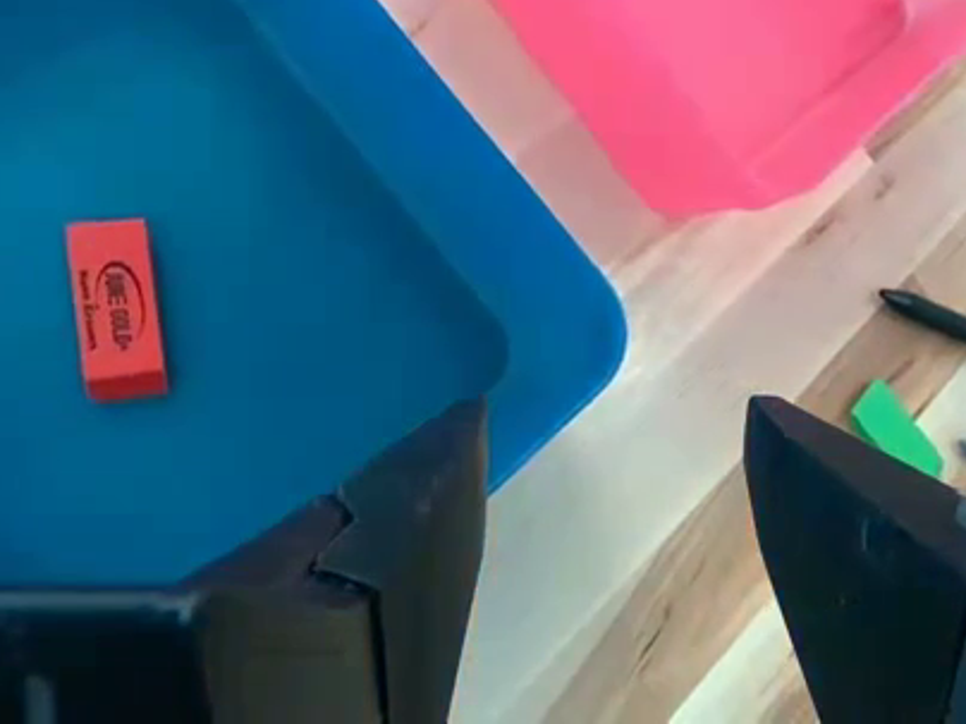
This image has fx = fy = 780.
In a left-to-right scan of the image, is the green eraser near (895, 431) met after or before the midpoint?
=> after
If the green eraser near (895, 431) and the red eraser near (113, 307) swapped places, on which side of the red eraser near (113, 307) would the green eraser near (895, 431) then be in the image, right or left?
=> left
